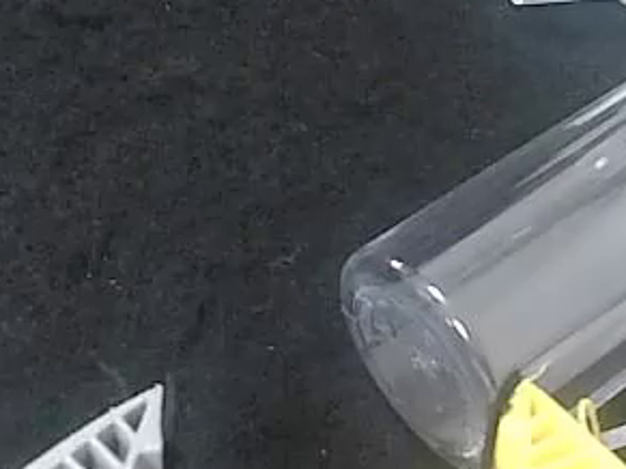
- Distance (the surface at 209,280, the surface at 39,263): 3.1 cm
- the surface at 523,319 depth: 14.2 cm
- the surface at 345,431 ↔ the surface at 246,46 distance: 8.3 cm
- the surface at 409,448 depth from viewpoint: 16.8 cm
- depth reading for the surface at 209,280: 17.9 cm
- farther one between the surface at 246,46 and the surface at 345,431: the surface at 246,46
